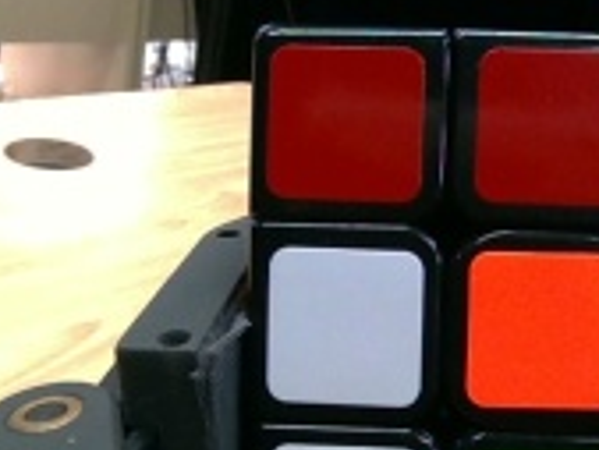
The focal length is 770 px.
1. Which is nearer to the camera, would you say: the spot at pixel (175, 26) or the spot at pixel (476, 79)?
spot at pixel (476, 79)
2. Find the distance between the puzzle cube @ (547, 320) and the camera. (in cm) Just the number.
8.0
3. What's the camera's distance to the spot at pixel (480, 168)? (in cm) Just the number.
8.2
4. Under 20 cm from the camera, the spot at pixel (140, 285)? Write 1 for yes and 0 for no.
0
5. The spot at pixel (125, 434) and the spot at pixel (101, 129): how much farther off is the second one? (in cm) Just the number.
45.9
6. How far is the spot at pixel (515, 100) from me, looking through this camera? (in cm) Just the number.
8.1
